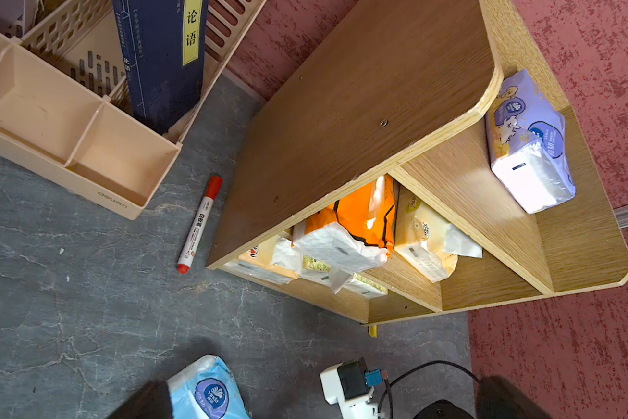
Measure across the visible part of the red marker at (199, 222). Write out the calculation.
True size ≈ 14.5 cm
Edges: (180, 273), (218, 175)
Size in the image = √((218 - 180)² + (273 - 175)²) = 105 px
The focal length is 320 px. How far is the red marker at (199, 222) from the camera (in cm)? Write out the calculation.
Depth = focal length × true size / size in the image = 320 × 14.5 / 105 = 44.2 cm
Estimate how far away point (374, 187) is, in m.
0.337
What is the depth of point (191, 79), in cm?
46.8
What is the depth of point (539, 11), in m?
0.465
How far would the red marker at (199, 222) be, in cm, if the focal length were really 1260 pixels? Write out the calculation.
Depth = focal length × true size / size in the image = 1260 × 14.5 / 105 = 174.0 cm
